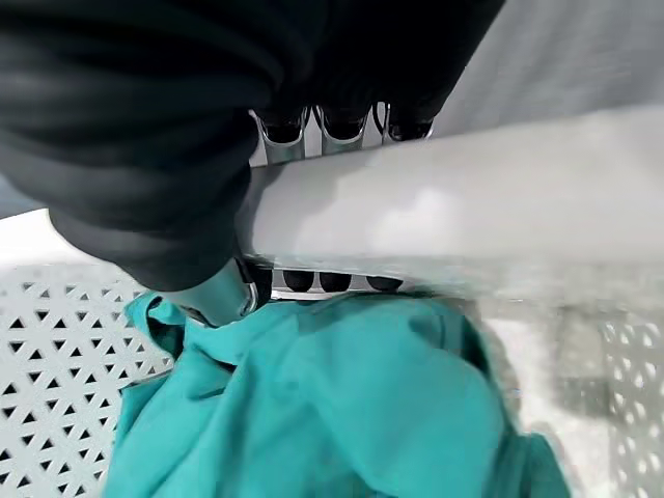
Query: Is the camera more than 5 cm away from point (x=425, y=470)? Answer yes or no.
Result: Yes
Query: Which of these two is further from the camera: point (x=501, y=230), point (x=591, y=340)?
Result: Point (x=591, y=340)
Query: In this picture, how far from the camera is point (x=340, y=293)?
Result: 11.5 cm
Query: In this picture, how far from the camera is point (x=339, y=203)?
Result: 7.4 cm
